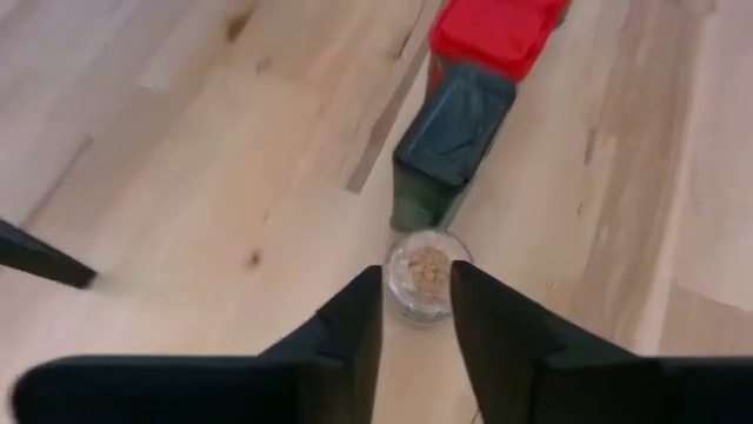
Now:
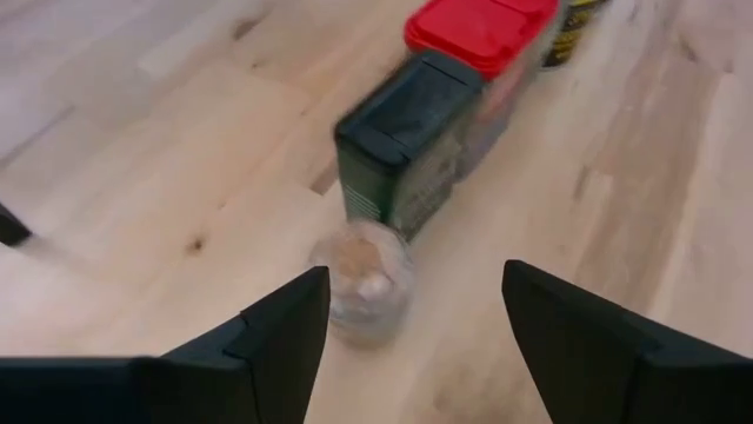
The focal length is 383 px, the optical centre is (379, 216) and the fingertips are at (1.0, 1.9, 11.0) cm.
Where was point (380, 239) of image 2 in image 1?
[446, 246]
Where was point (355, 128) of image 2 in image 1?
[413, 153]
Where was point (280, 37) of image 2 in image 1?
[276, 32]
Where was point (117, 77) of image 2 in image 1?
[122, 98]
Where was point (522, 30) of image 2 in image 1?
[543, 26]
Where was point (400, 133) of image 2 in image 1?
[455, 154]
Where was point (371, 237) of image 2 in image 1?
[437, 245]
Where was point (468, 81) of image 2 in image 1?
[504, 90]
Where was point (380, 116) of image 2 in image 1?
[433, 138]
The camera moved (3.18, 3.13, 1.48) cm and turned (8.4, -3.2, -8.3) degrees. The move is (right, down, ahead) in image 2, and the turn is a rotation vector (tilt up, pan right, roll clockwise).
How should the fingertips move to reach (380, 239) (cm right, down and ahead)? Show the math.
Match in image 1: (446, 246)
Lens distortion: small
With the camera's turn undone = (446, 246) rotated by (-8.4, 3.2, 8.3) degrees = (461, 315)
Disparity in x = 461 - 380 = 81 px
Pixels from centre = 461 - 379 = 82 px
Depth = (focal length · move right - pixels from centre · move ahead) / disparity = (383 · 3.18 - 82 · 1.48) / 81 = (1217.94 - 121.36) / 81 = 1096.58 / 81 = 13.5 cm
Right of the camera = (x - centre x) · depth / focal length = (380 - 379) · 13.5 / 383 = 0.0 cm
Down from the camera = (y - centre y) · depth / focal length = (239 - 216) · 13.5 / 383 = 0.8 cm
Offset = (right, down, depth) - fingertips = (0.0, 0.8, 13.5) - (1.0, 1.9, 11.0) = (-1.0, -1.1, 2.5) cm
Between the fingers? no
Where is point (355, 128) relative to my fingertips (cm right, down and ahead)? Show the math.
Match in image 1: (413, 153)
Lens distortion: small
With the camera's turn undone = (413, 153) rotated by (-8.4, 3.2, 8.3) degrees = (439, 216)
Disparity in y = 216 - 128 = 88 px
Pixels from centre = 216 - 216 = 0 px
Depth = (focal length · move down - pixels from centre · move ahead) / disparity = (383 · 3.13 - 0 · 1.48) / 88 = (1198.79 - 0) / 88 = 1198.79 / 88 = 13.6 cm
Right of the camera = (x - centre x) · depth / focal length = (355 - 379) · 13.6 / 383 = -0.9 cm
Down from the camera = (y - centre y) · depth / focal length = (128 - 216) · 13.6 / 383 = -3.1 cm
Offset = (right, down, depth) - fingertips = (-0.9, -3.1, 13.6) - (1.0, 1.9, 11.0) = (-1.9, -5.0, 2.6) cm
Between the fingers? no
